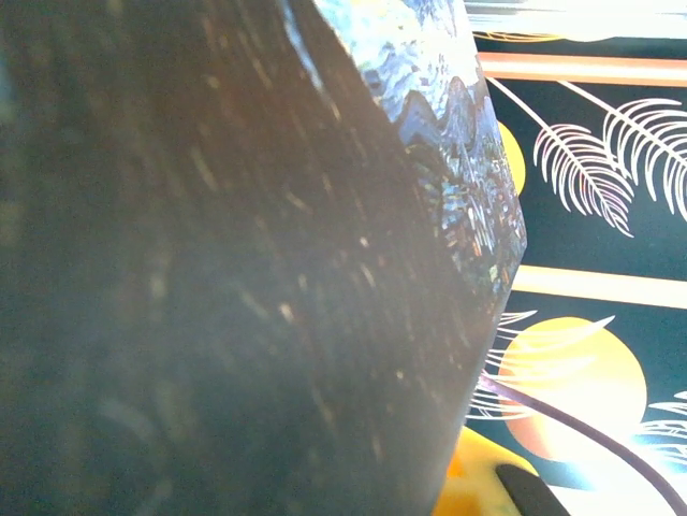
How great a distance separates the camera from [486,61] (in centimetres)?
71.2

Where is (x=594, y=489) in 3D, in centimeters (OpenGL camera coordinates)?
(40.4, -36.6, -67.2)

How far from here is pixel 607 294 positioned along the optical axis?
0.68m

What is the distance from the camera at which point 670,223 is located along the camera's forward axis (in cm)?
66.6

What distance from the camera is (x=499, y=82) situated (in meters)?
0.71

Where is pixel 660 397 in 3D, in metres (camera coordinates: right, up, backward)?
(0.503, -0.215, -0.662)

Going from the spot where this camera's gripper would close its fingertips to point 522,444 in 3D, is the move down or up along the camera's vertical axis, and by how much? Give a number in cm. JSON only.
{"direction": "down", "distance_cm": 26.6}

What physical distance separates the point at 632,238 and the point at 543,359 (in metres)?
0.24

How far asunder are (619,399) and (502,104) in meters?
0.51

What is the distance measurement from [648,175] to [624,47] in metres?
0.21

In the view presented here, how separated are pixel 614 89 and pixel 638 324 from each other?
0.38 m

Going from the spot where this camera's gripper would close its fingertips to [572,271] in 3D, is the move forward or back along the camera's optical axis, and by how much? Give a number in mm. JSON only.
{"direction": "forward", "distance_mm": 590}

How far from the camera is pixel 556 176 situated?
692 mm

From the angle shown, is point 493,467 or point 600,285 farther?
point 600,285

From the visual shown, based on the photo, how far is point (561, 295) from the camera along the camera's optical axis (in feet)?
2.25

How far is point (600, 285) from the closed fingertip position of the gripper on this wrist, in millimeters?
716

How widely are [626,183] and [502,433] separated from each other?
452mm

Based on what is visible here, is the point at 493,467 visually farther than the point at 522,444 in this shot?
No

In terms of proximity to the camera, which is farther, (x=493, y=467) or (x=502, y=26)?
(x=502, y=26)

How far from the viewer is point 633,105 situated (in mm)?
678

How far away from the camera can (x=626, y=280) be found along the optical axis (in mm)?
672

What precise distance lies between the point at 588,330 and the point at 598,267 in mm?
103

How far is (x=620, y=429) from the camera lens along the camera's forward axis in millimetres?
669

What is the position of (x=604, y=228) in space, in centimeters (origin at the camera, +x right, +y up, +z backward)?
(42.5, 5.2, -67.9)

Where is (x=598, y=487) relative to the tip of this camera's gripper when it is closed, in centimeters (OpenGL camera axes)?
(40.9, -32.8, -57.7)
